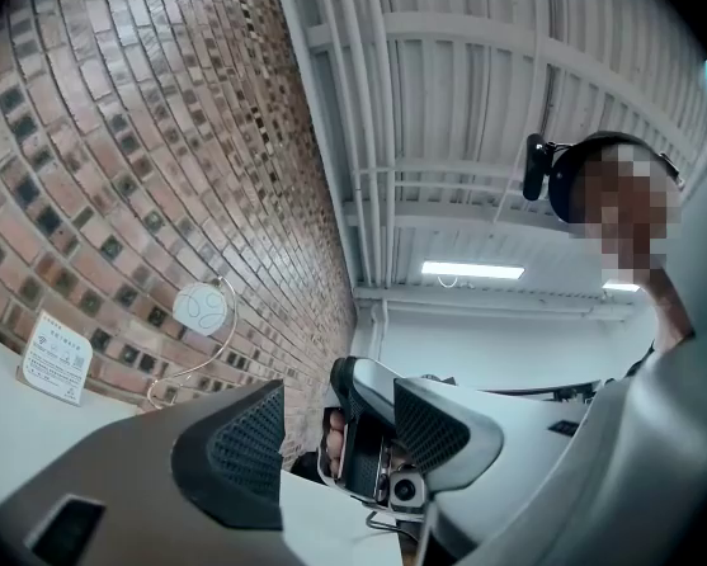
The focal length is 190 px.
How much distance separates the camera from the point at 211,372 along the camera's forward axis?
1.700 ft

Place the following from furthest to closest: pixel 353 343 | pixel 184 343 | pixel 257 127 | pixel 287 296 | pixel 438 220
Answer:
pixel 353 343
pixel 438 220
pixel 287 296
pixel 257 127
pixel 184 343

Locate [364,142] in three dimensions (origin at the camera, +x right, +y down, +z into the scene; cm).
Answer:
(10.5, -108.7, 129.2)

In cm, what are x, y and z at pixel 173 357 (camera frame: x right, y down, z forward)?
(-49.7, 21.2, 38.4)

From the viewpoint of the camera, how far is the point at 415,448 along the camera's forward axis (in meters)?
0.087

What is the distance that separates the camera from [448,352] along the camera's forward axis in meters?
2.806

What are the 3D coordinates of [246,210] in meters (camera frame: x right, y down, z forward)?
(-0.404, -0.282, 0.642)

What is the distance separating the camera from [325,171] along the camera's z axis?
1349 millimetres

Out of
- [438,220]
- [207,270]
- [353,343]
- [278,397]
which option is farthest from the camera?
[353,343]

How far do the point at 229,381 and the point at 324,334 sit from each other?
3.634 ft

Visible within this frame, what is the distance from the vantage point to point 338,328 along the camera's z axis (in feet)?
6.999

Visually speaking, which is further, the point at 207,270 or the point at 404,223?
the point at 404,223

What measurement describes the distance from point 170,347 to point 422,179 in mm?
2241

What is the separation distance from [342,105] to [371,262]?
1748mm

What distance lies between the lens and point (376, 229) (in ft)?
6.221

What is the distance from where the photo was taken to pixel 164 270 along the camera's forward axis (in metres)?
0.361

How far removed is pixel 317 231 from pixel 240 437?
1.376m

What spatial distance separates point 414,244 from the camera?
2562mm

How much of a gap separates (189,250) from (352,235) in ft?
7.071

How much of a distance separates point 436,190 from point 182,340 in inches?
91.89

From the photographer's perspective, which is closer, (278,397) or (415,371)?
(278,397)

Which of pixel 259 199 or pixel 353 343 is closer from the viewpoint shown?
pixel 259 199

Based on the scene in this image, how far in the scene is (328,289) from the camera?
5.550ft
